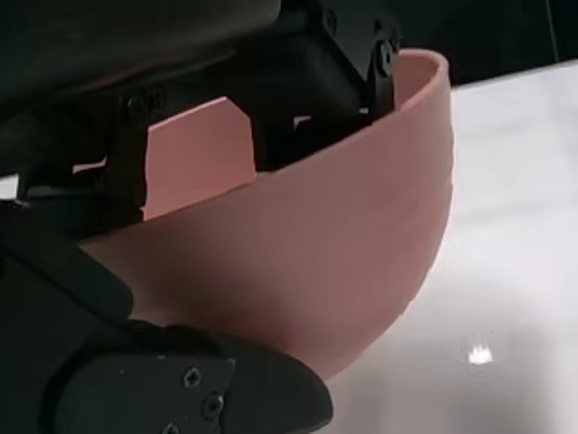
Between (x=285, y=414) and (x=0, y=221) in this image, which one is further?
(x=285, y=414)

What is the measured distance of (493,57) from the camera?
67.2 cm

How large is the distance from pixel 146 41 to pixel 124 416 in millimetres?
51

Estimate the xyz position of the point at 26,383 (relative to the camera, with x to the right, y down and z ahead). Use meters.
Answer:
(-0.033, 0.021, 0.090)

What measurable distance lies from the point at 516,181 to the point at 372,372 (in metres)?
0.136

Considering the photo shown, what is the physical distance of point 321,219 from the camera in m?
0.126

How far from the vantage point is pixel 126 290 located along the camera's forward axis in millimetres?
103

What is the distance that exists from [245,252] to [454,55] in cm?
60.2

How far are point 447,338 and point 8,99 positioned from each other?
0.661 ft

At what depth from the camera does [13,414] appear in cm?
8.9

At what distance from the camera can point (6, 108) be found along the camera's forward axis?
0.069 metres

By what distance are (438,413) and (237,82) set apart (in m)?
0.130

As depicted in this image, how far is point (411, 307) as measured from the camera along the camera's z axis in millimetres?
268

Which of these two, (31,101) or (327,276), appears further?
(327,276)

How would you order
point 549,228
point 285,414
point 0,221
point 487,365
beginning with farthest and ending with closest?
point 549,228
point 487,365
point 285,414
point 0,221

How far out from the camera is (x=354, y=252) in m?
0.133

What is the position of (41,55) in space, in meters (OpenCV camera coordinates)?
(-0.023, -0.015, 0.068)

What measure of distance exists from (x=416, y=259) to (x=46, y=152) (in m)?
0.075

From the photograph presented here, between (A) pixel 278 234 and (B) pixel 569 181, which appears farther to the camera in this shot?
(B) pixel 569 181

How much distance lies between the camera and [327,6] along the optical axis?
0.402 feet

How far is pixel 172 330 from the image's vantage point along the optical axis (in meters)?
0.111

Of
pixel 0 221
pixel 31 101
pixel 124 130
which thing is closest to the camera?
pixel 31 101

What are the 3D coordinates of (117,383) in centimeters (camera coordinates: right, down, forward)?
(-2.3, 2.2, 9.7)
